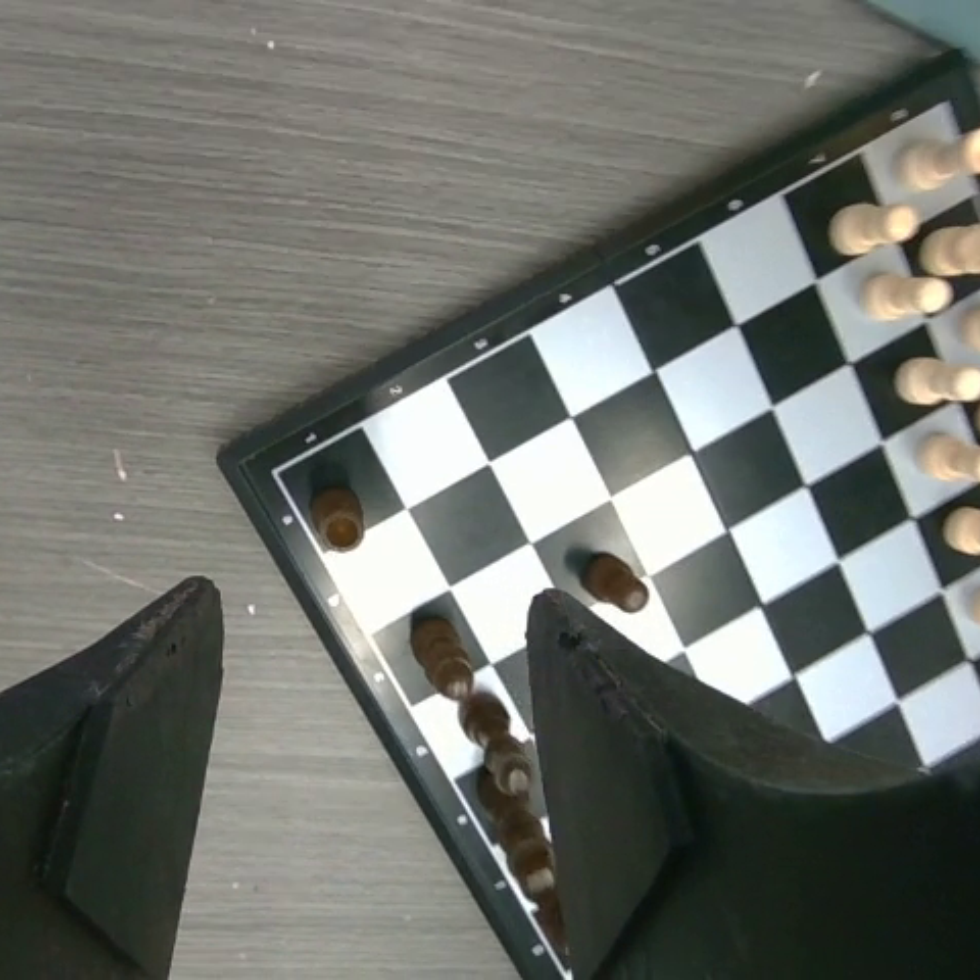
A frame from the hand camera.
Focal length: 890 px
Prompt: Which way should the end effector shift to line up with the checkered board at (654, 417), left or right?
Response: Right.

Prompt: What direction, left or right, puts the gripper in line with the dark pawn at (611, 580)?
Response: Right.

Prompt: Along the line the hand is pointing, how far ahead of the fingertips does the checkered board lie? Round it.
Response: Roughly 13 cm.

